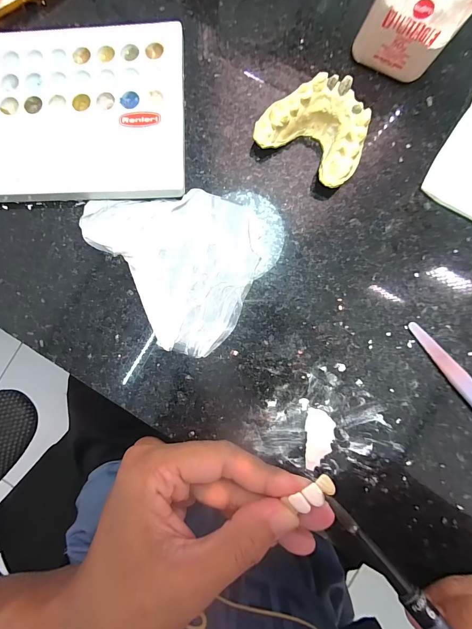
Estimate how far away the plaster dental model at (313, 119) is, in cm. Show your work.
Opposite edges: (264, 111), (357, 167)
Physical size ≈ 5.6 cm
Size in pixels = √((357 - 264)² + (167 - 111)²) = 109 px
Focal length ≈ 300 px
Distance from the camera = focal length × physical size / size in pixels = 300 × 5.6 / 109 = 15.4 cm
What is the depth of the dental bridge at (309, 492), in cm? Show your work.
Opposite edges: (289, 509), (333, 483)
Physical size ≈ 2.3 cm
Size in pixels = √((333 - 289)² + (509 - 483)²) = 51 px
Distance from the camera = focal length × physical size / size in pixels = 300 × 2.3 / 51 = 13.5 cm
